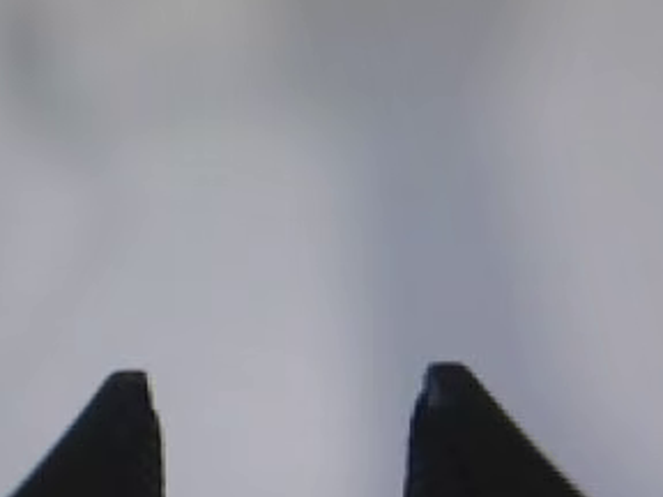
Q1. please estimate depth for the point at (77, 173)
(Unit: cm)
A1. 32.5 centimeters

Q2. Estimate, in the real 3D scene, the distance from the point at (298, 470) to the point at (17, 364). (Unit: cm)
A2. 8.9 centimeters

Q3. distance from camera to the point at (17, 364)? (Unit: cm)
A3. 33.5 centimeters

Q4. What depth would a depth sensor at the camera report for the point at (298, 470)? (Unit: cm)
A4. 34.2 centimeters

